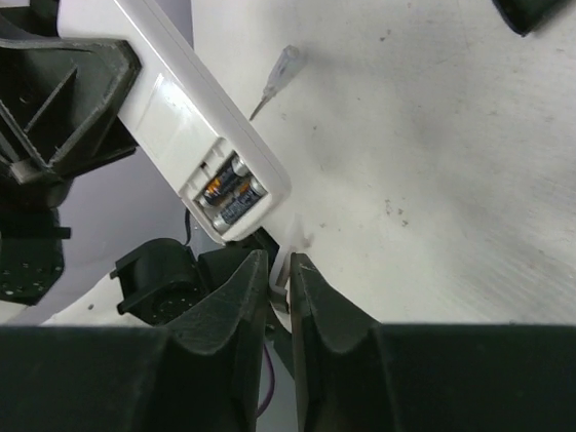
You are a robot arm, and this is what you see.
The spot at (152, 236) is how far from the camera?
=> 73.1 cm
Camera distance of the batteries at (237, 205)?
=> 16.5 cm
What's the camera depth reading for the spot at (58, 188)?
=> 28.2 cm
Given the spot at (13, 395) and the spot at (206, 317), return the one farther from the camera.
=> the spot at (206, 317)
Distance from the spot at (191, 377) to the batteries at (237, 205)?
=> 12.1 cm
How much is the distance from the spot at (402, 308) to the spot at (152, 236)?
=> 56.9 cm
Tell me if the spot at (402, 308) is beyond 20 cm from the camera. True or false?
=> true
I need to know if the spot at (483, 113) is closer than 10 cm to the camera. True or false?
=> false
